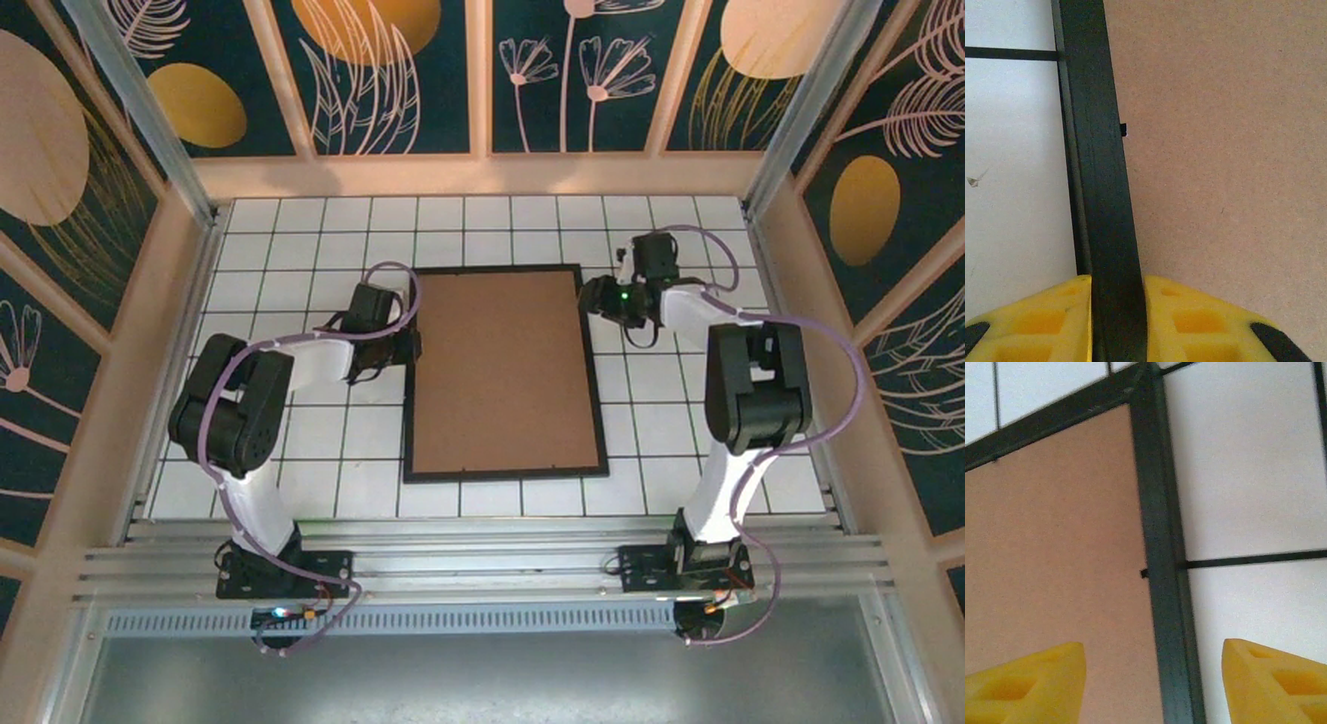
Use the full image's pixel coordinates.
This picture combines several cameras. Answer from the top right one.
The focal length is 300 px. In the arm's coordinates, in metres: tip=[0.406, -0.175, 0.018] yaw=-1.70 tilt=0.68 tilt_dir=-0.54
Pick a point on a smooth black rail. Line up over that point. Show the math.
Smooth black rail: at (1096, 151)
Going straight down, the gripper lands at: (1117, 291)
Error right in the picture ≈ -0.009 m
Error up in the picture ≈ 0.043 m
Picture right, in the arm's axes = (cos(yaw), sin(yaw)) = (cos(-1.70), sin(-1.70)) = (-0.129, -0.992)
Picture up, in the arm's axes = (-sin(yaw), cos(yaw)) = (0.992, -0.129)
Move = error right × picture right + error up × picture up = -0.009 × (-0.129, -0.992) + 0.043 × (0.992, -0.129) = (0.044, 0.003) m
Goal = tip + move = (0.406, -0.175) + (0.044, 0.003) = (0.450, -0.172) m
Distance to move = √(0.044² + 0.003²) = 0.044 m
Lined up before the move (within 0.02 m)? 0.044 ≥ 0.02, so no
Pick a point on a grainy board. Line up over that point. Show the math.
Grainy board: at (1236, 151)
Going straight down, the gripper lands at: (1117, 291)
Error right in the picture ≈ 0.055 m
Error up in the picture ≈ 0.051 m
Picture right, in the arm's axes = (cos(yaw), sin(yaw)) = (cos(-1.70), sin(-1.70)) = (-0.129, -0.992)
Picture up, in the arm's axes = (-sin(yaw), cos(yaw)) = (0.992, -0.129)
Move = error right × picture right + error up × picture up = 0.055 × (-0.129, -0.992) + 0.051 × (0.992, -0.129) = (0.043, -0.061) m
Goal = tip + move = (0.406, -0.175) + (0.043, -0.061) = (0.449, -0.236) m
Distance to move = √(0.043² + (-0.061)²) = 0.075 m
Lined up before the move (within 0.02 m)? 0.075 ≥ 0.02, so no
